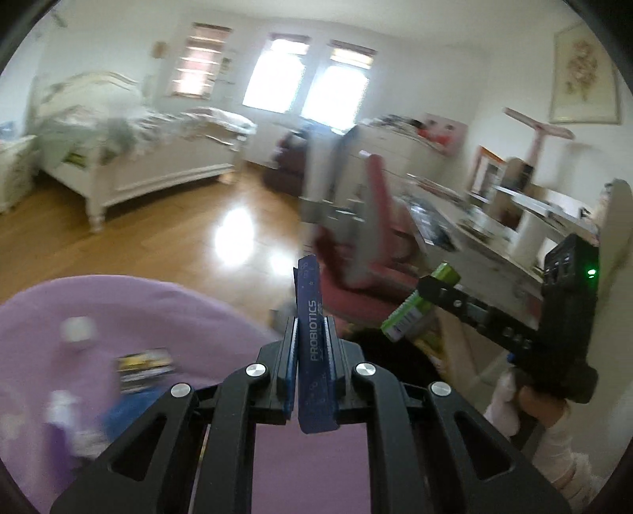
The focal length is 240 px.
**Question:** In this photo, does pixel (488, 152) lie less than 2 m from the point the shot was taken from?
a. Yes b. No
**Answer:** a.

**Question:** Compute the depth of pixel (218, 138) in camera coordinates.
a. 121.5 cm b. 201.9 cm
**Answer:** b.

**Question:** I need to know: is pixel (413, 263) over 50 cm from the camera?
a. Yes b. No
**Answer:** a.

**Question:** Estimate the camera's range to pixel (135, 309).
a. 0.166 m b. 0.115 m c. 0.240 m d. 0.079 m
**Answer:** c.

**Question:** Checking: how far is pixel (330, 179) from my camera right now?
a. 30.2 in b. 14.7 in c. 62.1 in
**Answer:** a.

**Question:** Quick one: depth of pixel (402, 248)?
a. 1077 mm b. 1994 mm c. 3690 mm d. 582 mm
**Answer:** a.

